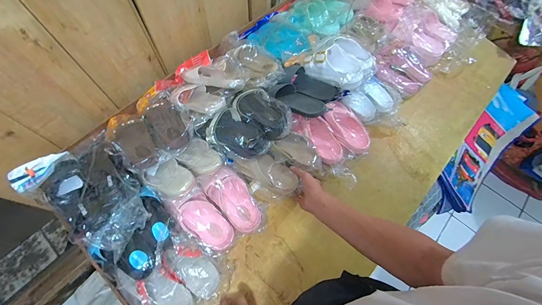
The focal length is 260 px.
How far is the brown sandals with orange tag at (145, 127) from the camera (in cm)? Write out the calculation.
Opposite edges: (123, 162), (185, 114)
Actual size ≈ 22.0 cm
Size in pixels = √((185 - 123)² + (162 - 114)²) = 78 px
Distance = focal length × actual size / size in pixels = 260 × 22.0 / 78 = 73.3 cm
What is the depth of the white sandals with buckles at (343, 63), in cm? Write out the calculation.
Opposite edges: (312, 48), (374, 73)
Actual size ≈ 21.8 cm
Size in pixels = √((374 - 312)² + (73 - 48)²) = 67 px
Distance = focal length × actual size / size in pixels = 260 × 21.8 / 67 = 84.6 cm
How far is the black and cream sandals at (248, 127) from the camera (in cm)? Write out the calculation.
Opposite edges: (223, 152), (279, 101)
Actual size ≈ 21.1 cm
Size in pixels = √((279 - 223)² + (152 - 101)²) = 76 px
Distance = focal length × actual size / size in pixels = 260 × 21.1 / 76 = 72.2 cm
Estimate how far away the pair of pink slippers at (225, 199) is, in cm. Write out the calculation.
Opposite edges: (210, 172), (259, 227)
Actual size ≈ 19.1 cm
Size in pixels = √((259 - 210)² + (227 - 172)²) = 74 px
Distance = focal length × actual size / size in pixels = 260 × 19.1 / 74 = 67.1 cm
